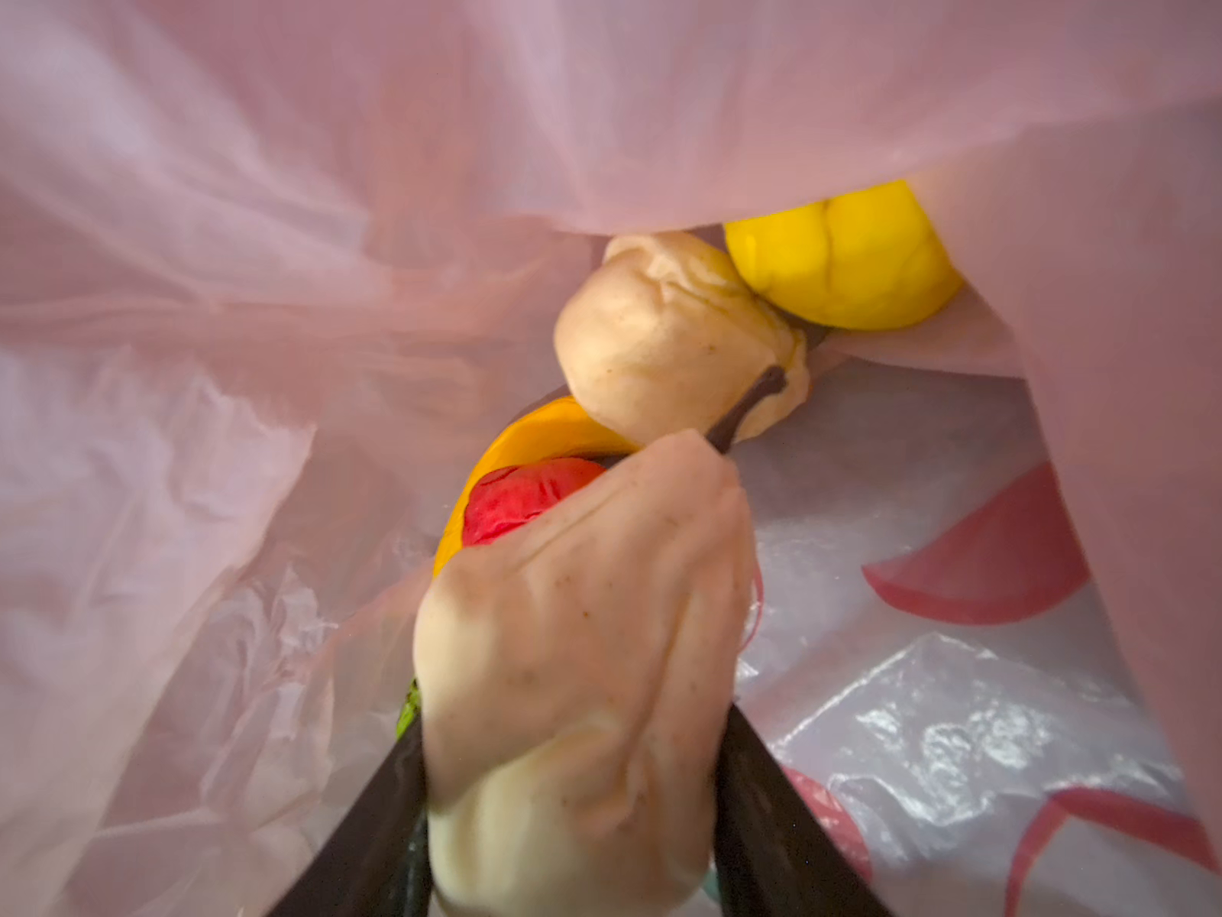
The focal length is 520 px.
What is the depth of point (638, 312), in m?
0.148
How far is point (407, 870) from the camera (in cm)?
8.0
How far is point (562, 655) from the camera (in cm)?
7.9
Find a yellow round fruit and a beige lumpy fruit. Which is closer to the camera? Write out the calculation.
Yellow round fruit: at (850, 254), depth ≈ 12.4 cm
Beige lumpy fruit: at (581, 635), depth ≈ 8.0 cm
Depths: 8.0 < 12.4
Answer: beige lumpy fruit
